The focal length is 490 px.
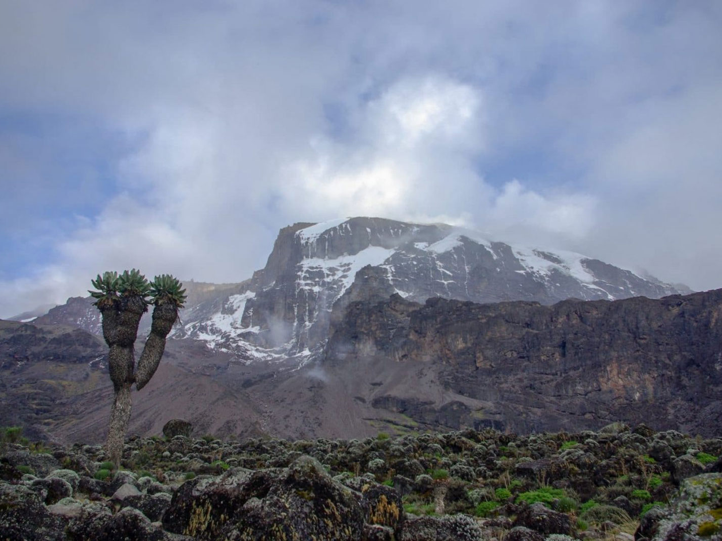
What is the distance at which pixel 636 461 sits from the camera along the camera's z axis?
1851cm

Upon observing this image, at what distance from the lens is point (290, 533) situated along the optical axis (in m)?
5.04

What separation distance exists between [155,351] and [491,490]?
75.3ft

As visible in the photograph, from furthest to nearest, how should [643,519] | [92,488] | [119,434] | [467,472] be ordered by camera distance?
[119,434] → [467,472] → [92,488] → [643,519]

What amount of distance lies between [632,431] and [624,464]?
1788cm

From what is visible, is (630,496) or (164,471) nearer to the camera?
(630,496)

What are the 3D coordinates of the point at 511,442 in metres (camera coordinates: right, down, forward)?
(9.89, 11.30, 32.03)

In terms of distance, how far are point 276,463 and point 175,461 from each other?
10.5m

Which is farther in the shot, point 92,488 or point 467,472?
point 467,472

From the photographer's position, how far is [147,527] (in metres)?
5.43

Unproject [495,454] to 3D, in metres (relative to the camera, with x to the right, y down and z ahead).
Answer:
(7.18, 9.87, 26.14)

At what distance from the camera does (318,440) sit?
133ft

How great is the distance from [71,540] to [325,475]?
279 cm

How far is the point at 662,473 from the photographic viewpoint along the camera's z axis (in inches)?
672

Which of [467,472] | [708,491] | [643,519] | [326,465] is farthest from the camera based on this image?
[326,465]

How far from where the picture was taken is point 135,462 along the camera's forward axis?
3092 centimetres

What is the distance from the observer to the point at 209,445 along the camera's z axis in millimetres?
40752

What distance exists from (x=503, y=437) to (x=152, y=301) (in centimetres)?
2539

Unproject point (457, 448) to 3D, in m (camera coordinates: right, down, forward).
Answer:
(6.12, 11.29, 30.87)

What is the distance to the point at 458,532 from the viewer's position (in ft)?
21.3

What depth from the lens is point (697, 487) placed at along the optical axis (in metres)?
4.82

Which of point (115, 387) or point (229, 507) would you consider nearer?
point (229, 507)

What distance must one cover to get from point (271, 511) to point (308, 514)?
0.41 metres
